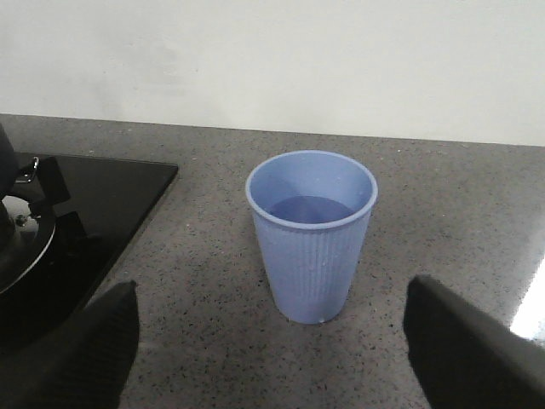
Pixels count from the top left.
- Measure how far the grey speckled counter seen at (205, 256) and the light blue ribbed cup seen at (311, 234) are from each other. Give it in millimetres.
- 161 mm
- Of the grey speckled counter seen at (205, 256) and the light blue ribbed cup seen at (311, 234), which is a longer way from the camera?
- the grey speckled counter
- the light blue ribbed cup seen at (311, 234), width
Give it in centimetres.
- 7.2 cm
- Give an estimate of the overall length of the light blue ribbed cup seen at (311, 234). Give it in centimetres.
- 12.0 cm
